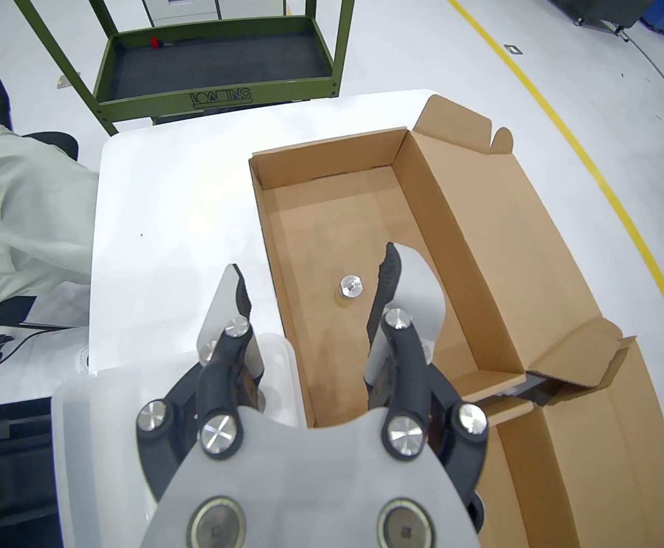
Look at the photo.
- What's the range from the camera to the silver fastener at x=350, y=285?
- about 10.6 inches
- Depth estimate for point x=316, y=373, please.
- about 11.1 inches
- Next: point x=184, y=50 or point x=566, y=440, which is closer to the camera?
- point x=566, y=440
- Depth comparison between point x=508, y=54 and point x=524, y=210: which is farther?
- point x=508, y=54
- How far is point x=495, y=186 from where the picture was taken?
- about 14.6 inches
- Estimate depth: point x=361, y=111.
- about 16.7 inches
- What's the spatial distance between the silver fastener at x=350, y=285 and point x=524, y=210?
- about 13.1 inches
